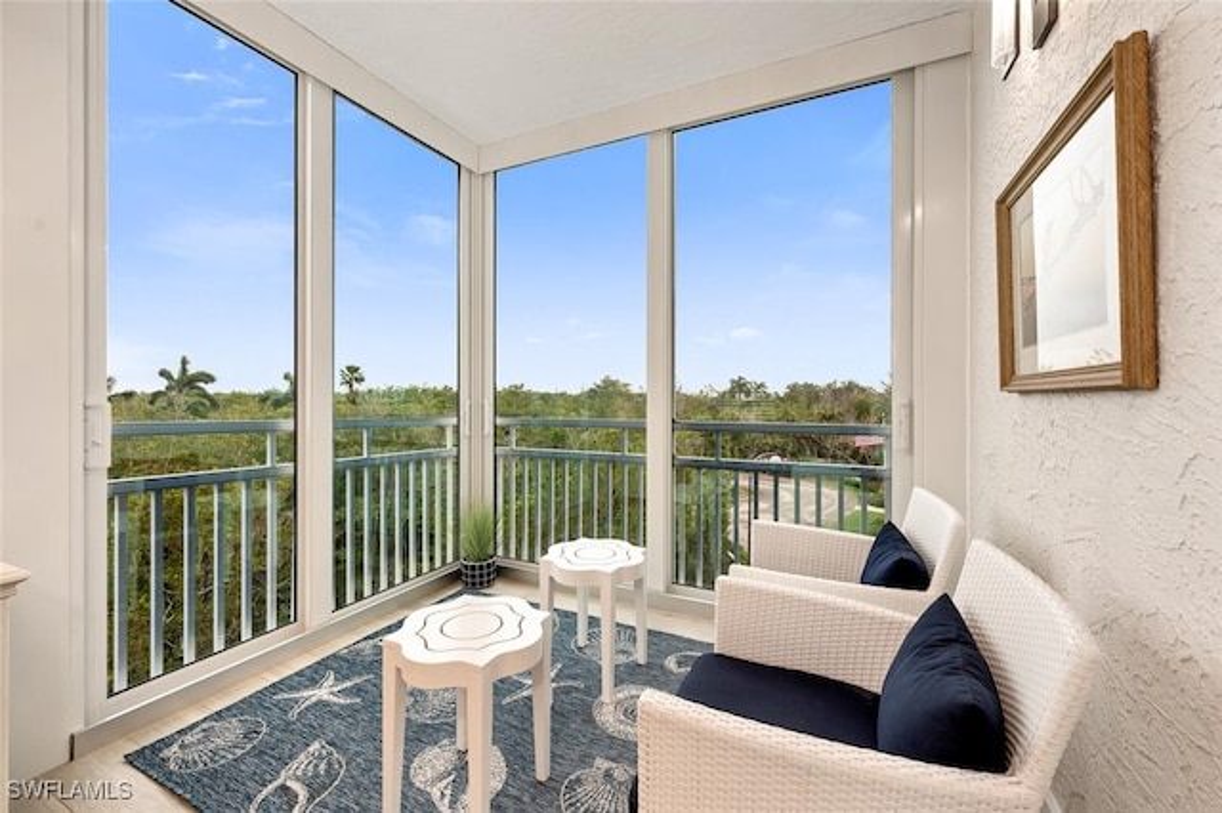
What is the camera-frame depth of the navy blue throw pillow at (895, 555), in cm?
160.4
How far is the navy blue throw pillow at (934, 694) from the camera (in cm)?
88.8
